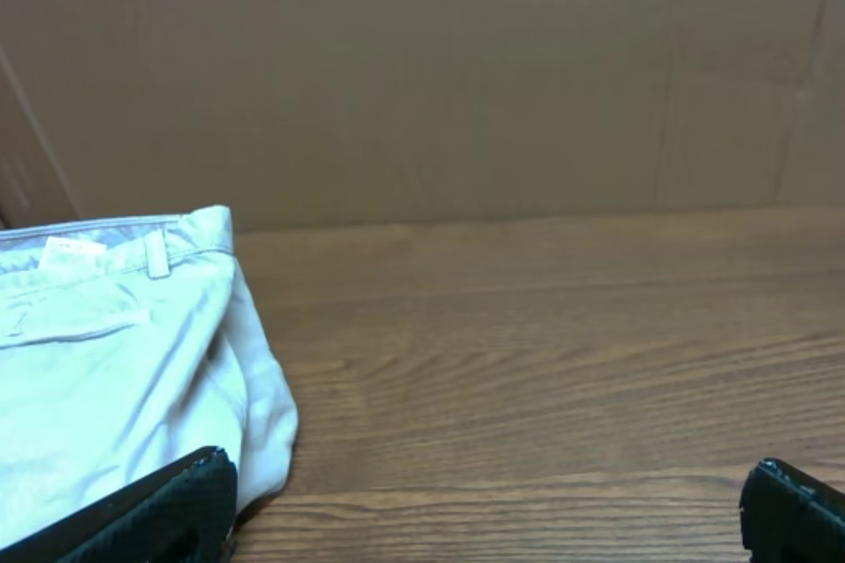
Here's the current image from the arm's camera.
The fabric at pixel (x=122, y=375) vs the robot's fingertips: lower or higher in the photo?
higher
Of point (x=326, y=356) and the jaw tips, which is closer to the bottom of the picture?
the jaw tips
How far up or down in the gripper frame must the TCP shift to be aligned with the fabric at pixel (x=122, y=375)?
down by 0.085 m
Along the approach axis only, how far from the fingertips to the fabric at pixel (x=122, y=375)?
about 0.150 m
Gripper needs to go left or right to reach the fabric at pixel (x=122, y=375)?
left
